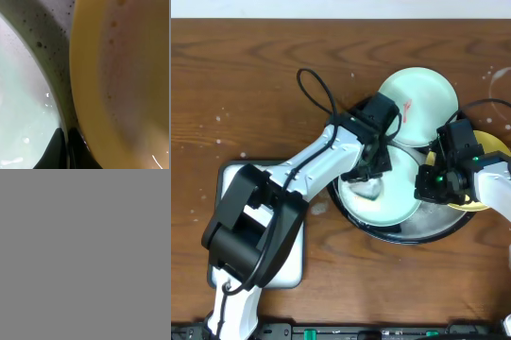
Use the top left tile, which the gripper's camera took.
- Let me know the depth of the yellow plate at 135,56.
Options: 13.2 centimeters | 8.1 centimeters | 5.0 centimeters
- 8.1 centimeters
- Let me know the depth of point 136,46.
Options: 7.9 centimeters | 11.3 centimeters
- 7.9 centimeters
- Let me know the depth of point 18,24.
Options: 8.3 centimeters | 2.5 centimeters | 5.5 centimeters | 3.7 centimeters
- 8.3 centimeters
- Let me know the depth of point 157,50.
Options: 8.0 centimeters | 11.8 centimeters
- 8.0 centimeters
- Let me know the depth of point 1,48.
Options: 4.4 centimeters | 8.9 centimeters
- 8.9 centimeters
- Let me know the depth of point 99,107.
Options: 42.0 centimeters | 8.9 centimeters | 25.0 centimeters | 14.9 centimeters
- 8.9 centimeters
- How far is point 15,88 from me, looking through this camera?
Options: 9.8 centimeters | 6.5 centimeters | 4.4 centimeters
- 9.8 centimeters
